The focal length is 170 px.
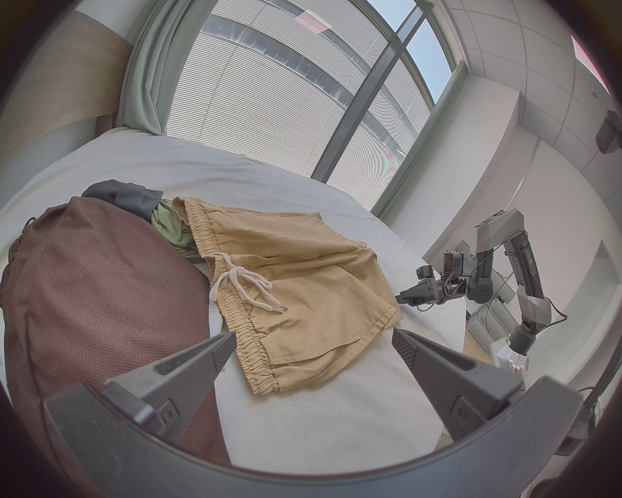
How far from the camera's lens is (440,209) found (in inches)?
63.15

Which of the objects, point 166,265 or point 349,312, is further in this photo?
point 349,312

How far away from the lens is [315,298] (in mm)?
291

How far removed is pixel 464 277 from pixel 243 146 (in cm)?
139.4

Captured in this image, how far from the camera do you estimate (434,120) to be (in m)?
1.382

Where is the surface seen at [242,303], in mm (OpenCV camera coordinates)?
(-87, 69, 200)

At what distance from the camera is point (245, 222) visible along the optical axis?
330 millimetres

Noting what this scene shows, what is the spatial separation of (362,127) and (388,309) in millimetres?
1593

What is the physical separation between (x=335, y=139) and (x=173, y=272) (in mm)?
1570

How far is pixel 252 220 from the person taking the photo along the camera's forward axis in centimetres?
35.0

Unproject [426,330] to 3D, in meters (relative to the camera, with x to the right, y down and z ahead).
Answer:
(0.316, 0.221, 0.375)

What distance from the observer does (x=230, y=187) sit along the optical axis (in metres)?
0.474

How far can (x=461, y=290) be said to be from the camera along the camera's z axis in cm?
32.8

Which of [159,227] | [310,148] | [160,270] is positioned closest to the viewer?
[160,270]

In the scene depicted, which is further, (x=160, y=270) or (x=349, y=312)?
(x=349, y=312)

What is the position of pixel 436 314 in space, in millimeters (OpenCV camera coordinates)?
(436, 225, 478)

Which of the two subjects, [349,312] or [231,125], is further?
[231,125]

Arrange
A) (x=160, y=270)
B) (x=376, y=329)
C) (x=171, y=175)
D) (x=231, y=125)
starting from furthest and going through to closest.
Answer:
1. (x=231, y=125)
2. (x=171, y=175)
3. (x=376, y=329)
4. (x=160, y=270)

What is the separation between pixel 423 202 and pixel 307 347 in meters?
2.147

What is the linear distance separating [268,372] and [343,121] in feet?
5.540

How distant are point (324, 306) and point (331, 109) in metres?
1.538

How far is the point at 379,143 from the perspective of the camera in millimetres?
1456

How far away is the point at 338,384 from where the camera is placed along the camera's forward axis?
18.3cm
